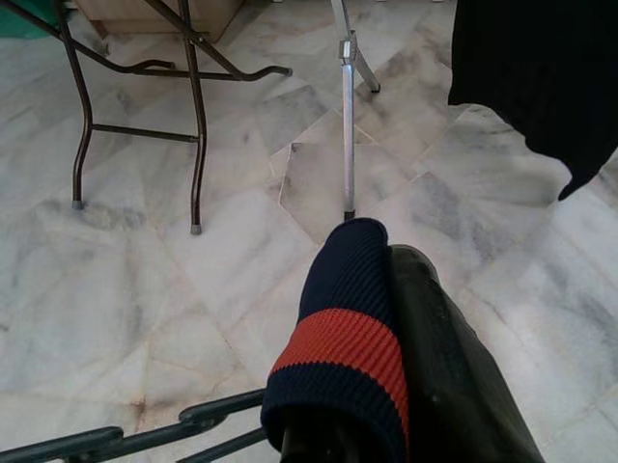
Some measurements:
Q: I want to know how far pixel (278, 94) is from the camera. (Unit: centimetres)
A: 117
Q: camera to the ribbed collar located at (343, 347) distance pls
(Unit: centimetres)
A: 6
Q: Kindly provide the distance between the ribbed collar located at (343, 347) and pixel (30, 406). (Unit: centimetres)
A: 105
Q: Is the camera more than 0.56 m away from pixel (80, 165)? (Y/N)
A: Y
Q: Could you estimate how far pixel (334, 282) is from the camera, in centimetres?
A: 7
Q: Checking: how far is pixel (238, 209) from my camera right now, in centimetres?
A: 97
